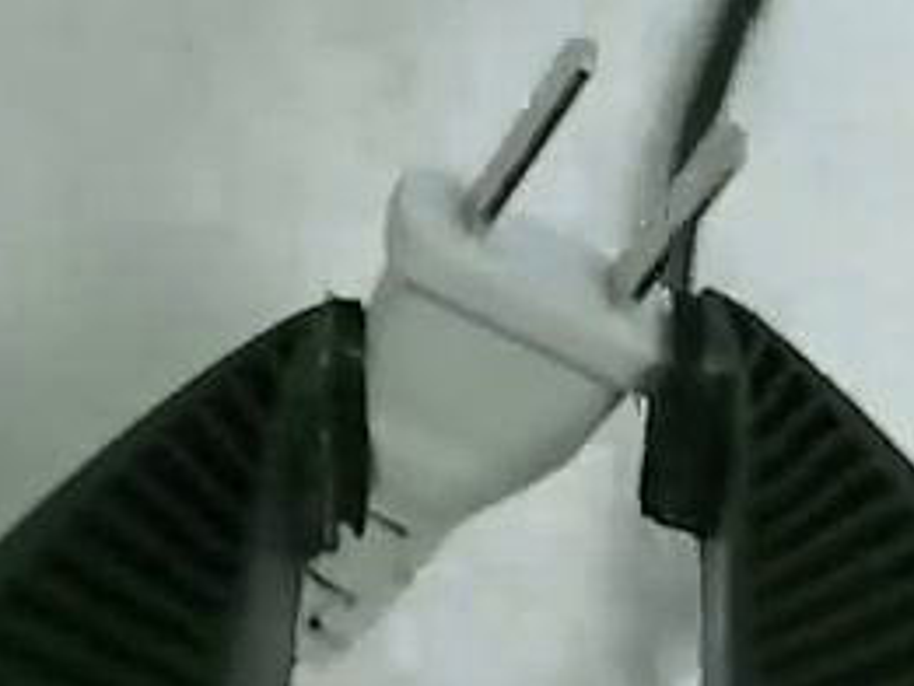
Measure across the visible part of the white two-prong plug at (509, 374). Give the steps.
Real size ≈ 2.1 cm
Edges: (369, 320), (611, 414)
Size in the image = sqrt((611 - 369)^2 + (414 - 320)^2) = 260 px
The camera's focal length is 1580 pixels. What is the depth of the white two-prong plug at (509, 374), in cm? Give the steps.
Depth = focal length * real size / size in the image = 1580 * 2.1 / 260 = 12.8 cm
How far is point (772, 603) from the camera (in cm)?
9.9
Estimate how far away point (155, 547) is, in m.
0.10
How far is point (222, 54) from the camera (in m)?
0.18
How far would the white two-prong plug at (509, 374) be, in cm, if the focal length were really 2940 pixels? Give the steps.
Depth = focal length * real size / size in the image = 2940 * 2.1 / 260 = 23.7 cm
